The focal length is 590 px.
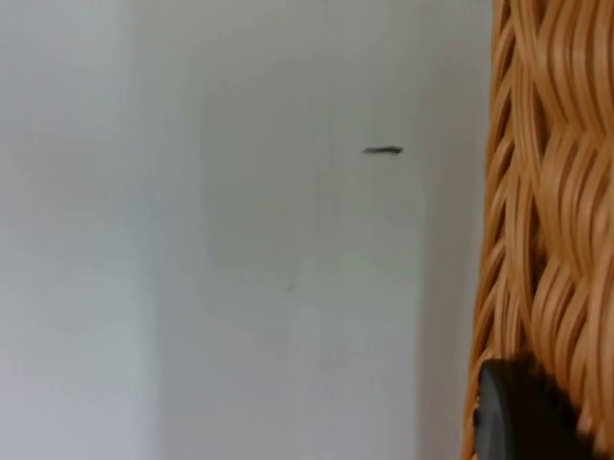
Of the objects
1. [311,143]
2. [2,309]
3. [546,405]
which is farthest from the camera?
[311,143]

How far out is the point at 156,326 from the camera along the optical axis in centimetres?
18.4

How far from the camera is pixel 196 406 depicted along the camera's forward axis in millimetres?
195

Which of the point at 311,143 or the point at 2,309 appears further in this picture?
the point at 311,143

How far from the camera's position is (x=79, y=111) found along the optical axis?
0.536ft

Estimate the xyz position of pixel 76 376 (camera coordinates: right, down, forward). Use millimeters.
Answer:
(-70, 41, 177)

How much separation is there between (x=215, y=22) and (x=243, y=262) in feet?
0.24

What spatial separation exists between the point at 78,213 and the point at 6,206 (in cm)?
1.8

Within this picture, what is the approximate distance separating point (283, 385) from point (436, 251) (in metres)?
0.07

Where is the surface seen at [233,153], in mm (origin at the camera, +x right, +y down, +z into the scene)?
(-24, -27, 182)

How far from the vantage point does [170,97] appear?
172 mm

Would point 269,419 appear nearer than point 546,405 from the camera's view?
No

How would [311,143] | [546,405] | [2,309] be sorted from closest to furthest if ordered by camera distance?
[546,405] → [2,309] → [311,143]

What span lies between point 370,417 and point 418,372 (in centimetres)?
2.5

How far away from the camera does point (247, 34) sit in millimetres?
177

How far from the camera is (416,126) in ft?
0.66

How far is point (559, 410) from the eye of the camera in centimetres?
11.8

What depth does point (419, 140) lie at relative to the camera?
0.666 feet

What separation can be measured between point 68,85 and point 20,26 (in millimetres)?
18

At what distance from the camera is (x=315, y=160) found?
193 millimetres

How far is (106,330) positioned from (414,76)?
0.13 metres

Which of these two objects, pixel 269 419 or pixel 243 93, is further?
pixel 269 419

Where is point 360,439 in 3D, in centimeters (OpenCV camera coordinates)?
(1.9, 7.5, 22.2)
